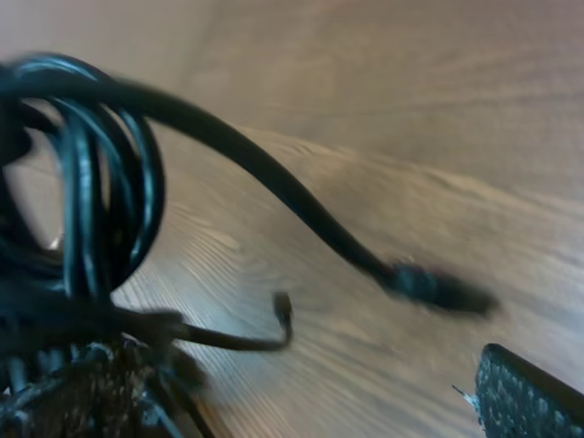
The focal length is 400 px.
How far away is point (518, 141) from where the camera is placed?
1.017 ft

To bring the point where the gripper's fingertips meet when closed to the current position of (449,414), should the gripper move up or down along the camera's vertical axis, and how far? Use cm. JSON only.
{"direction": "down", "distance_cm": 11.0}

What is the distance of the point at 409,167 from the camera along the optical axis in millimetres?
382

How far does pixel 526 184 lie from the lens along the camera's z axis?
0.971ft

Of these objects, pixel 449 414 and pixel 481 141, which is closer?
pixel 449 414

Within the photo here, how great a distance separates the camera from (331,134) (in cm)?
48.1

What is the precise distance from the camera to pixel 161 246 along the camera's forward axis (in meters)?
0.716

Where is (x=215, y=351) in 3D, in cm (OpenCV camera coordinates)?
(-9.6, 16.8, 50.9)

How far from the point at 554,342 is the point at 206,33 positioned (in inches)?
34.62

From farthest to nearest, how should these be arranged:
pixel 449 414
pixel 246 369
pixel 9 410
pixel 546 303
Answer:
pixel 246 369 > pixel 449 414 > pixel 546 303 > pixel 9 410

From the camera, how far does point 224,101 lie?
0.724 m

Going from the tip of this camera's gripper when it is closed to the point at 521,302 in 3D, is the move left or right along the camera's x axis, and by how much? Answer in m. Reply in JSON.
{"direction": "right", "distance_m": 0.160}

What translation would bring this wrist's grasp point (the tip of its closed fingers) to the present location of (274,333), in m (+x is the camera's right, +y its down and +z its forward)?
(-0.024, 0.094, 0.348)

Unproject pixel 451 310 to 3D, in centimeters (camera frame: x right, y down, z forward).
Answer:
(12.7, 7.3, 30.7)

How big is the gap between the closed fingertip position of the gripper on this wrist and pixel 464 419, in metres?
0.243

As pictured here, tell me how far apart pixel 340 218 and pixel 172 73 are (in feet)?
2.055

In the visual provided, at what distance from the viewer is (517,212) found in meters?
0.294

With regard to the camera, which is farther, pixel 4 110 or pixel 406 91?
pixel 406 91

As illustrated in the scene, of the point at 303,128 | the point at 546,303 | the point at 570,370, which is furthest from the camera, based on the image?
the point at 303,128

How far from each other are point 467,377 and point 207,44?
842 millimetres

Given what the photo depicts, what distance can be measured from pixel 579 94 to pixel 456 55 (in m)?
0.129

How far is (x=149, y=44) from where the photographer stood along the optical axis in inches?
32.54

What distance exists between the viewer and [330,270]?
413 mm

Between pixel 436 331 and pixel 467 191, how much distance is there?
0.120 meters

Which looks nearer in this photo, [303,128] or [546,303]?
[546,303]

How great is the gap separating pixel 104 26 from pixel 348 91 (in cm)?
56.4

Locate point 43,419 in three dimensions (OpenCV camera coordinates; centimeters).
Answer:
(-3.9, 3.2, 6.4)
